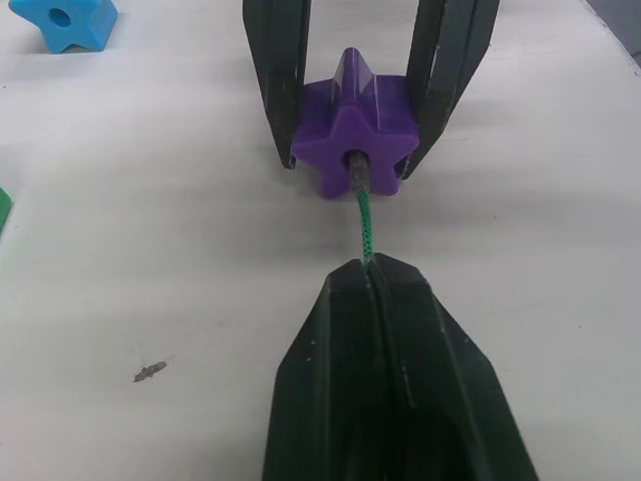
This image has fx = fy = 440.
Q1. what depth is the spot at (548, 157) at
A1. 5.3 inches

Q2. Say how far the spot at (58, 199) is from the spot at (548, 157).
A2. 6.0 inches

Q3. As seen in the photo, which lies farther from the camera: the spot at (58, 199) or the spot at (543, 265)?
A3. the spot at (58, 199)

Q4. Between the spot at (232, 405) and the spot at (265, 155), what's closest to the camera?
A4. the spot at (232, 405)

Q5. In this picture, how far from the camera is the spot at (363, 338)?
A5. 2.6 inches

Q6. Please report the distance between the lens and the spot at (609, 73).
A6. 6.3 inches

